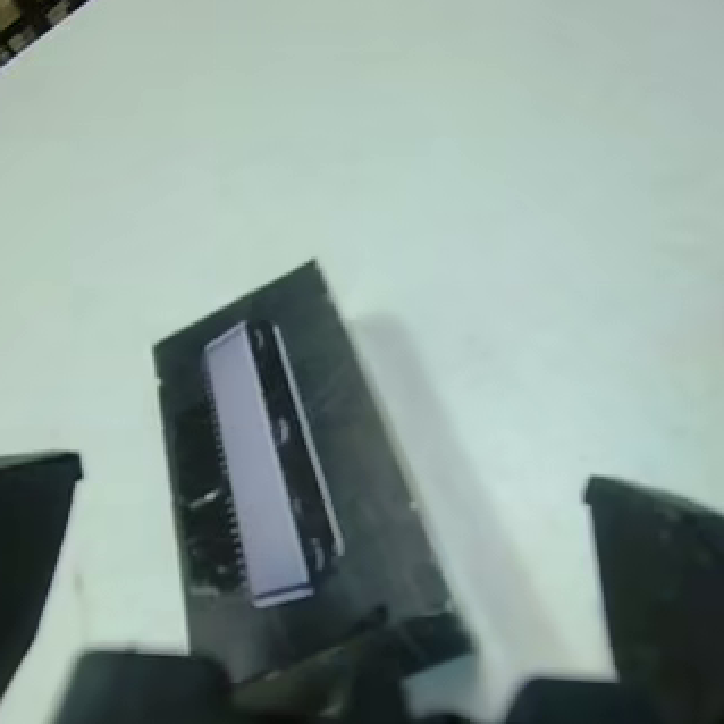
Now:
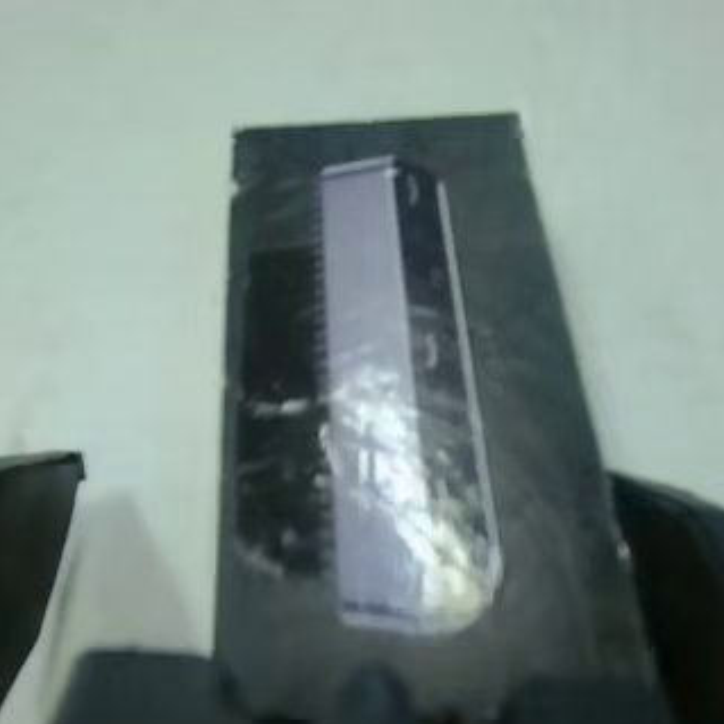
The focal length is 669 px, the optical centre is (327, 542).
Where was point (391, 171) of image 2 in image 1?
[245, 331]
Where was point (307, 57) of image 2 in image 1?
[224, 257]
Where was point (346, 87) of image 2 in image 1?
[251, 267]
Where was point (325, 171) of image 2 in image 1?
[206, 347]
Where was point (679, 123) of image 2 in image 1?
[485, 193]
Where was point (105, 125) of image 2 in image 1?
[107, 355]
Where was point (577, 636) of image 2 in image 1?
[362, 578]
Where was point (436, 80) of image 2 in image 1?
[310, 236]
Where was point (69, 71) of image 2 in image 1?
[81, 327]
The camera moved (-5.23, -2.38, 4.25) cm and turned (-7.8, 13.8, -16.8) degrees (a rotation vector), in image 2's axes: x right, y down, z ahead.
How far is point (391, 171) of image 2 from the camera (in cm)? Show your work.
Match in image 1: (245, 331)
Lens distortion: small
With the camera's turn undone = (245, 331) rotated by (7.8, -13.8, 16.8) degrees = (154, 171)
Shift in x = 154 − 391 = -237 px
Pixels from centre = 154 − 327 = -173 px
Depth = (focal length × move right − pixels from centre × move ahead) / shift = (669 × (-5.23) − (-173) × 4.25) / (-237) = (-3498.87 − (-735.25)) / (-237) = -2763.62 / (-237) = 11.7 cm
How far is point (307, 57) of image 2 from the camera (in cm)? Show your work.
Match in image 1: (224, 257)
Lens distortion: small
With the camera's turn undone = (224, 257) rotated by (7.8, -13.8, 16.8) degrees = (153, 77)
Shift in x = 153 − 307 = -154 px
Pixels from centre = 153 − 327 = -174 px
Depth = (focal length × move right − pixels from centre × move ahead) / shift = (669 × (-5.23) − (-174) × 4.25) / (-154) = (-3498.87 − (-739.5)) / (-154) = -2759.37 / (-154) = 17.9 cm
